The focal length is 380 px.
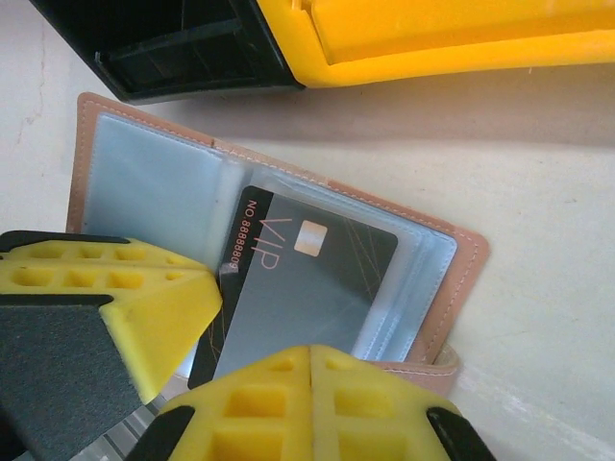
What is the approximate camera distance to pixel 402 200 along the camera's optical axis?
14.3 centimetres

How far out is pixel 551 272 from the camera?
115 millimetres

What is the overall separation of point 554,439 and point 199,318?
0.119m

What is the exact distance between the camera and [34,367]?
3.75 inches

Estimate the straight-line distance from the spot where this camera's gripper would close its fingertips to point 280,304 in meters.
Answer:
0.040

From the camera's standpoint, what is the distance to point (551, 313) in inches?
4.57

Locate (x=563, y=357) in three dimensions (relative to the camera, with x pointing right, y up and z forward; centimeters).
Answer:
(7.9, -3.9, 11.5)

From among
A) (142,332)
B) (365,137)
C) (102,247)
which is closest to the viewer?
(142,332)

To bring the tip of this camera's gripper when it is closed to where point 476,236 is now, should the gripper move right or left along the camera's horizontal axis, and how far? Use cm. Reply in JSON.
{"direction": "right", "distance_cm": 5.6}

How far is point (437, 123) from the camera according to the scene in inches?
5.27

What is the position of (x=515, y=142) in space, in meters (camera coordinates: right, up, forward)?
(0.067, 0.028, 0.120)

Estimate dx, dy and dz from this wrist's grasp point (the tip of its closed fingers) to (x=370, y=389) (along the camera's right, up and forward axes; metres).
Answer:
(0.011, 0.004, -0.023)

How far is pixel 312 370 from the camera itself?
3.02 inches

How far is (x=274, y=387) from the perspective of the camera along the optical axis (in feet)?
0.234

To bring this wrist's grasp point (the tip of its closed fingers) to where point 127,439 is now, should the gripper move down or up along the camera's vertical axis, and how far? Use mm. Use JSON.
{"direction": "down", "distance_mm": 123}

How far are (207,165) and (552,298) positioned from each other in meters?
0.120

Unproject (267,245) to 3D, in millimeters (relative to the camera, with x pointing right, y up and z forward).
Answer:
(-13, -5, 129)

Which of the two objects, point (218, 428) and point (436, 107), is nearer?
point (218, 428)

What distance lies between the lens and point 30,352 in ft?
0.308

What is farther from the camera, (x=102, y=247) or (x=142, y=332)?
(x=102, y=247)

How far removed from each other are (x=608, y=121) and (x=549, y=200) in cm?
2.6

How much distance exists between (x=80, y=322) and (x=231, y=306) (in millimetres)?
50

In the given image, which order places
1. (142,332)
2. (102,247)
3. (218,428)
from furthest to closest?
(102,247) > (142,332) > (218,428)

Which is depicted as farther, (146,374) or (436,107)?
(436,107)

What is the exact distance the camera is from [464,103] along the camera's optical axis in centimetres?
12.8

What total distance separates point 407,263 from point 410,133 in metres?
0.049

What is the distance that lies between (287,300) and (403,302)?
4.0cm
